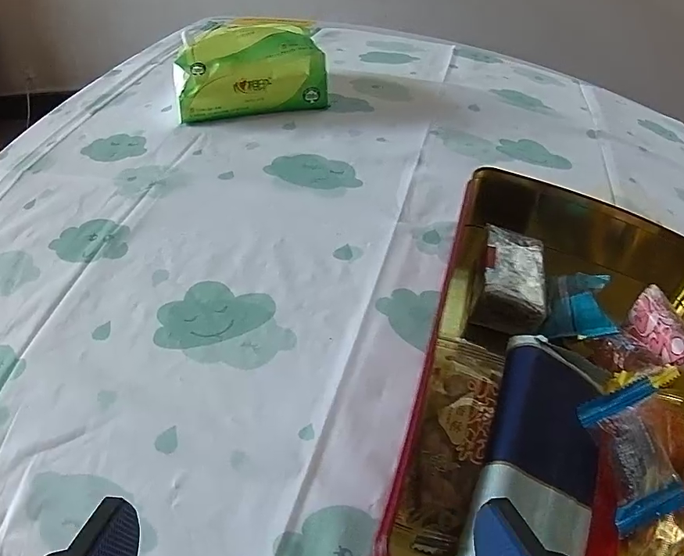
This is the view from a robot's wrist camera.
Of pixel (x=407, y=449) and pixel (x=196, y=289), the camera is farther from pixel (x=196, y=289).
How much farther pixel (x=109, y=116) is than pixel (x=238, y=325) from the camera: 0.182 meters.
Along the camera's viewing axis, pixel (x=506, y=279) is 0.242 meters out.
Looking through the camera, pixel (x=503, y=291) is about 0.236 meters away.
